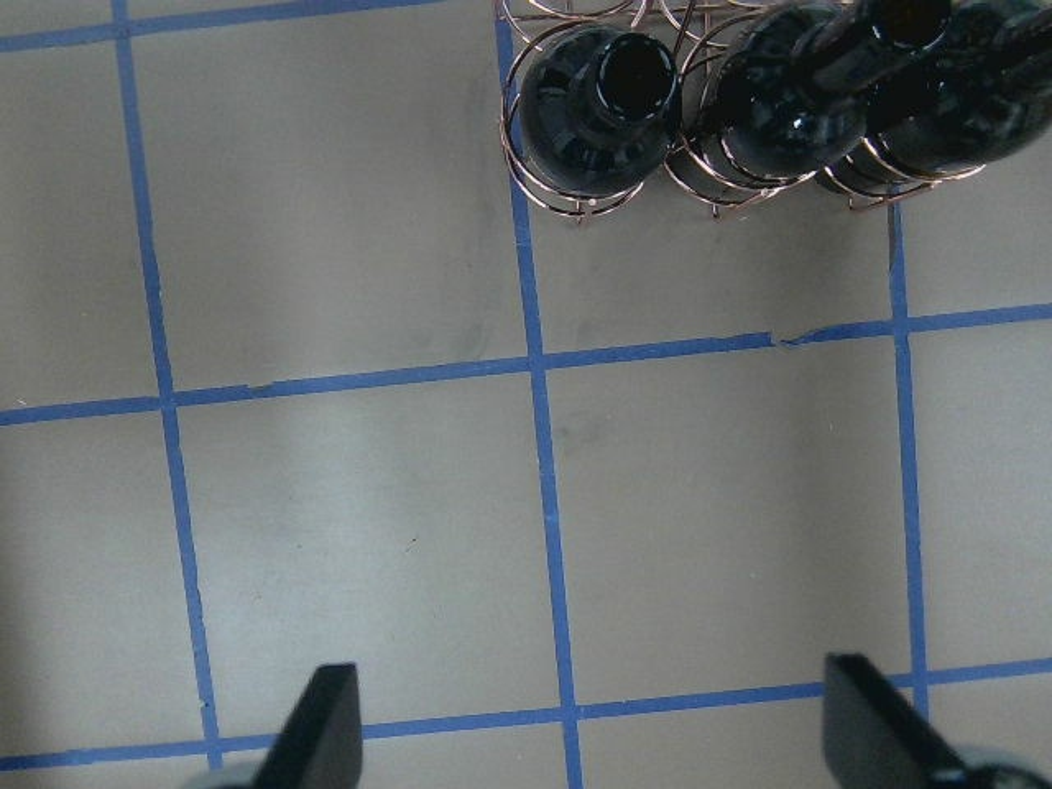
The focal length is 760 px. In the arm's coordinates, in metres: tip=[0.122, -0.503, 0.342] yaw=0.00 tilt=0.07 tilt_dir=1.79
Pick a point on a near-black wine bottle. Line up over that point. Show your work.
Near-black wine bottle: at (962, 110)
Spot straight below the gripper: (558, 470)
Gap right in the picture ≈ 0.172 m
Gap up in the picture ≈ 0.172 m
Picture right, in the arm's axes = (cos(yaw), sin(yaw)) = (cos(0.00), sin(0.00)) = (1.000, 0.000)
Picture up, in the arm's axes = (-sin(yaw), cos(yaw)) = (0.000, 1.000)
Move = gap right × picture right + gap up × picture up = 0.172 × (1.000, 0.000) + 0.172 × (0.000, 1.000) = (0.172, 0.172) m
Target = tip + move = (0.122, -0.503) + (0.172, 0.172) = (0.294, -0.331) m
Length of the move = √(0.172² + 0.172²) = 0.243 m
Lined up to begin with (within 0.02 m)? 0.243 ≥ 0.02, so no
